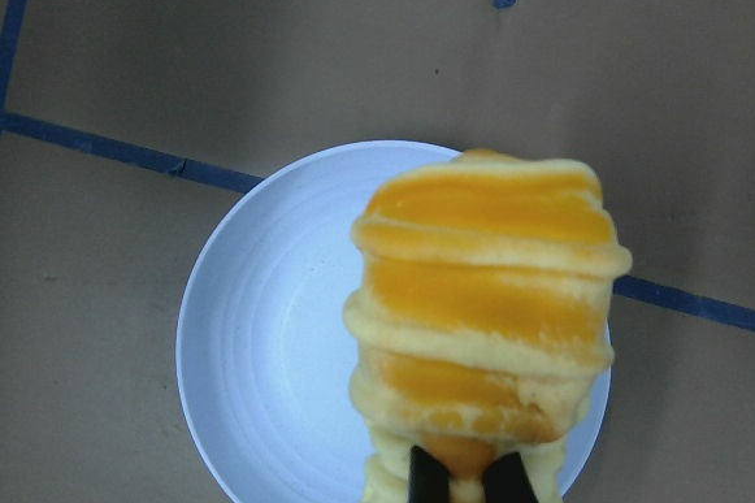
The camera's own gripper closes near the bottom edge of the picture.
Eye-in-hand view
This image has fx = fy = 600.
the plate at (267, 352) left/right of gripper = left
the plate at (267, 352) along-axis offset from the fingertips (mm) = 142
